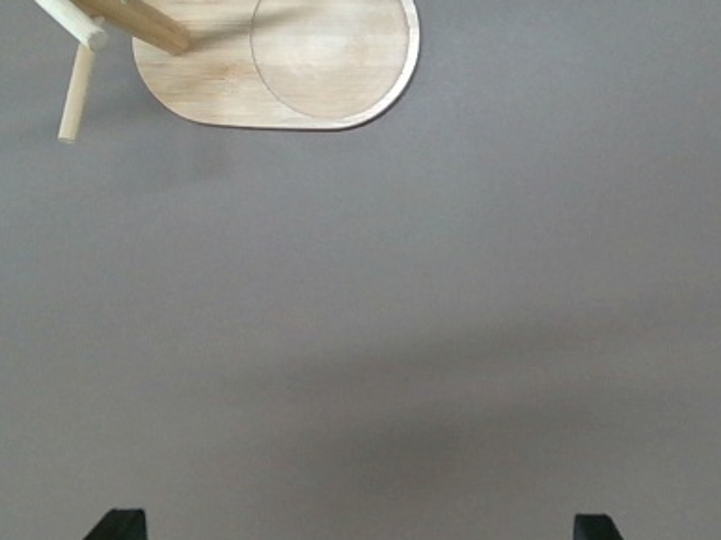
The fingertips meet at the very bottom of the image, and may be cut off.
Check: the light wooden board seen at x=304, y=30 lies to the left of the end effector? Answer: Yes.
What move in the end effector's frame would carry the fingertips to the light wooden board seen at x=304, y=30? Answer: 6.8 centimeters left / 19.6 centimeters up / 39.5 centimeters forward.
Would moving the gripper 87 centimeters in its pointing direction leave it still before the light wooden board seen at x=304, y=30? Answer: No.
